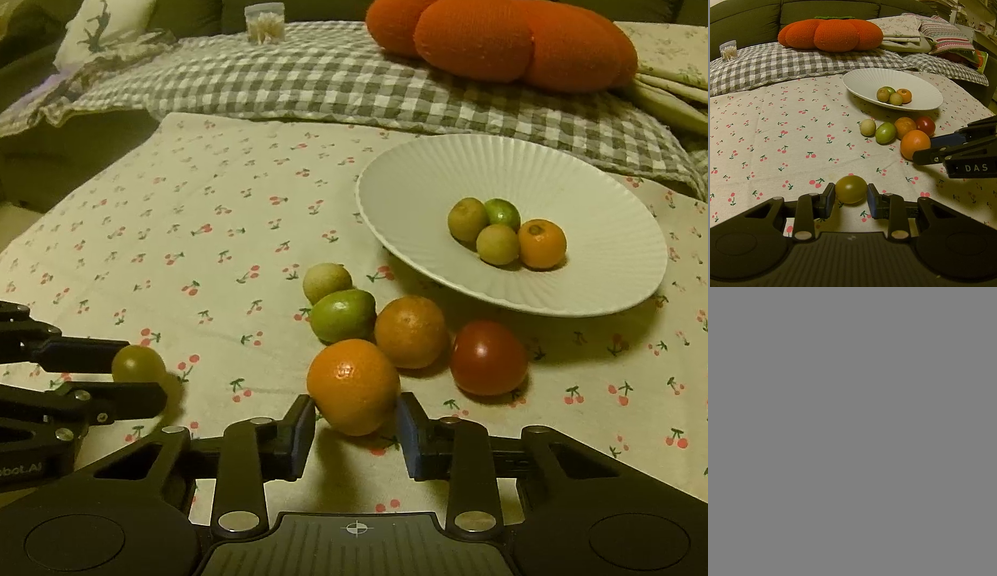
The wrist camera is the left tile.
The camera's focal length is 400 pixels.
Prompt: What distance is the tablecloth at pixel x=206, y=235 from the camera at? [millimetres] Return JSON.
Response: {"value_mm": 293}

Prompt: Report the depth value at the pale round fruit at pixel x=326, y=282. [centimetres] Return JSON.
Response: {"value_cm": 22.1}

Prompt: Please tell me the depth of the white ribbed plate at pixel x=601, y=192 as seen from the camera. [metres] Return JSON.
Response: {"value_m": 0.263}

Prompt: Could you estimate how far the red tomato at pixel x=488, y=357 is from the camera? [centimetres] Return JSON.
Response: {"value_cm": 17.3}

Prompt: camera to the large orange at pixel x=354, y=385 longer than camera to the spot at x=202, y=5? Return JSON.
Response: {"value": false}

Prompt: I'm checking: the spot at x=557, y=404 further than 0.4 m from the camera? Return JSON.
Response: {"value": false}

